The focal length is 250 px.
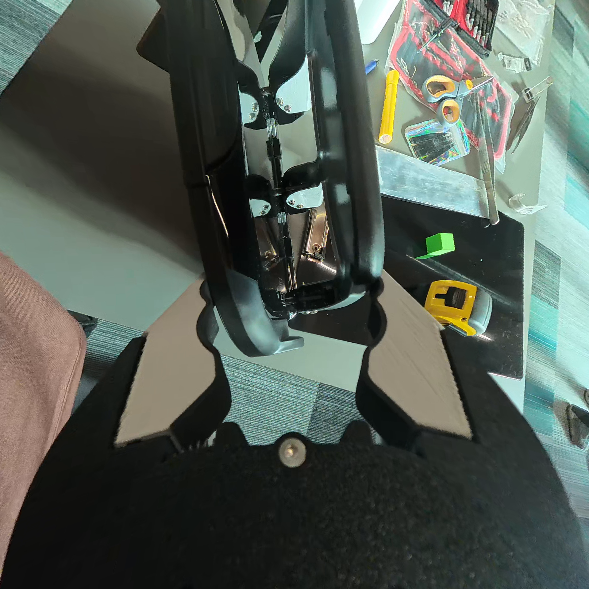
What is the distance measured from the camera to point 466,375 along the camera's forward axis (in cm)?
7.4

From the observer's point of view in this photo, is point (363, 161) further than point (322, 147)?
No

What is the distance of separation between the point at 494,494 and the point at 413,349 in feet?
0.129

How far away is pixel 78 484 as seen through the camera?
50mm

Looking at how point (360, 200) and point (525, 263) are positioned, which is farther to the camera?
point (525, 263)

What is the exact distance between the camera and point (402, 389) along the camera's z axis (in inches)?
2.73

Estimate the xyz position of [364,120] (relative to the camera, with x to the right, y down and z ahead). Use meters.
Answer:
(0.030, -0.074, 0.105)

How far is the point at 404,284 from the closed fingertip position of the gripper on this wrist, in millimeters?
256

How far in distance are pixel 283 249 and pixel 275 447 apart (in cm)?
21.5

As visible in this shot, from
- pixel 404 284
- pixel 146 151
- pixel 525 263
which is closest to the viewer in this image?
pixel 146 151

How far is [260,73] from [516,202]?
1.695 feet

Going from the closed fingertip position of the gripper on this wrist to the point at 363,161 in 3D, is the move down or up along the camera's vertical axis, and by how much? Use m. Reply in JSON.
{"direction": "up", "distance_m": 0.042}

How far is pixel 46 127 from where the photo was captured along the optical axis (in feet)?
0.744

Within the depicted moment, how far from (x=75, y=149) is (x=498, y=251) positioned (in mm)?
608

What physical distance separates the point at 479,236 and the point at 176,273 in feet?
1.572

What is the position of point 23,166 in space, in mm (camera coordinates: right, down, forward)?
(-238, -113, 217)

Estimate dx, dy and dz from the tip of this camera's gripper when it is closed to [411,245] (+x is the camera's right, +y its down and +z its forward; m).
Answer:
(0.174, -0.059, 0.215)

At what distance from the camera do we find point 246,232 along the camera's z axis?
12.4 cm

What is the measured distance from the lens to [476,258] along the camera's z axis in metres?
0.416

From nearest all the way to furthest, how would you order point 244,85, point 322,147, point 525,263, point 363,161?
point 363,161 → point 322,147 → point 244,85 → point 525,263

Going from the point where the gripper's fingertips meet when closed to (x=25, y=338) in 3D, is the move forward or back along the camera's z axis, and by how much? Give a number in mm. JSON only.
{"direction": "forward", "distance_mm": 26}

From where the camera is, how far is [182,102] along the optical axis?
0.104m

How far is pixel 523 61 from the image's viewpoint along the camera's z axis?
21.67 inches

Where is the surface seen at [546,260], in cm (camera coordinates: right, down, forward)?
(197.3, -26.8, 193.7)

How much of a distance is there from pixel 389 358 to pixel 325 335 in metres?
0.222

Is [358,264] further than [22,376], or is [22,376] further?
[22,376]

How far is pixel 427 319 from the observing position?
0.096 m
